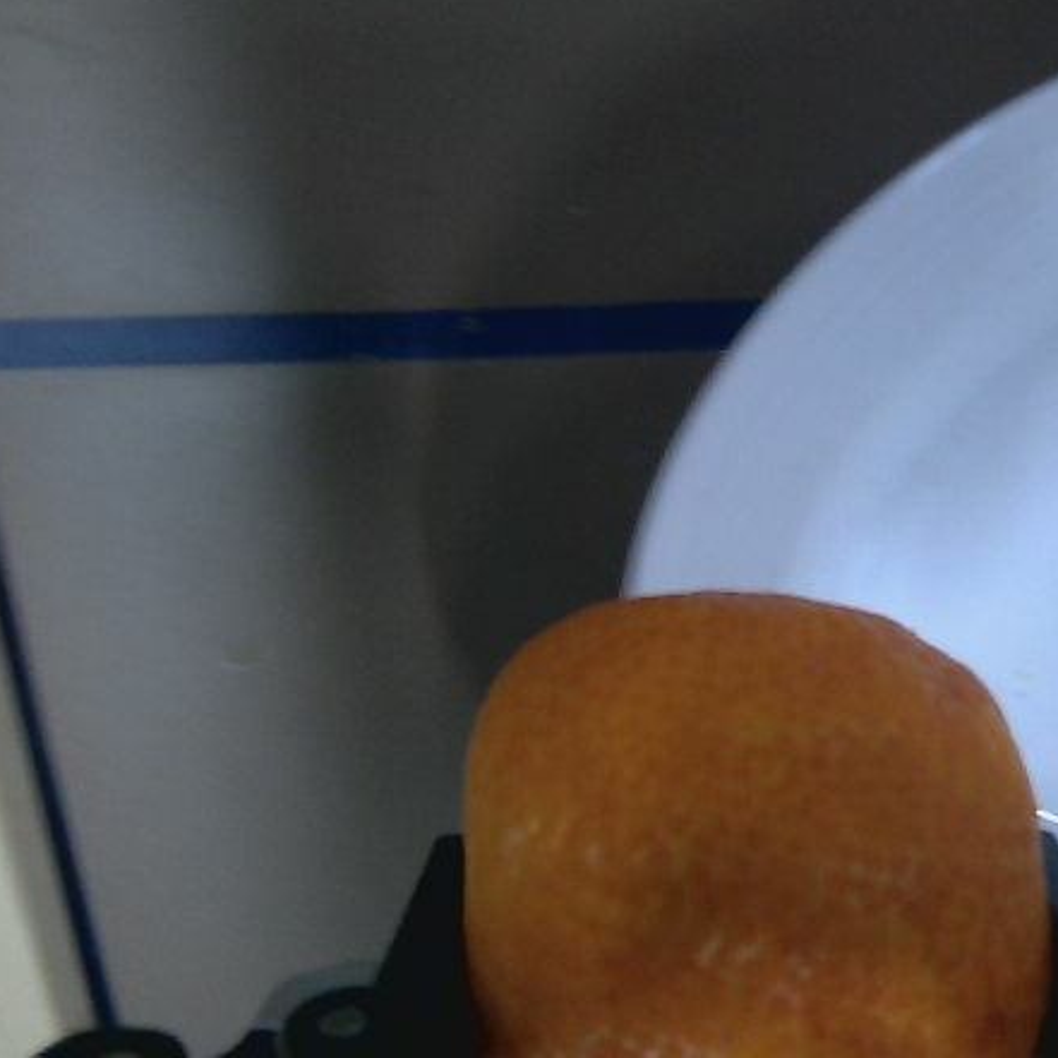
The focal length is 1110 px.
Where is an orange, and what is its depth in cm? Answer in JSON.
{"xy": [752, 816], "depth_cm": 13.2}
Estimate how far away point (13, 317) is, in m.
0.20
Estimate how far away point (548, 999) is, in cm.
12.7
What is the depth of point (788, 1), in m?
0.19
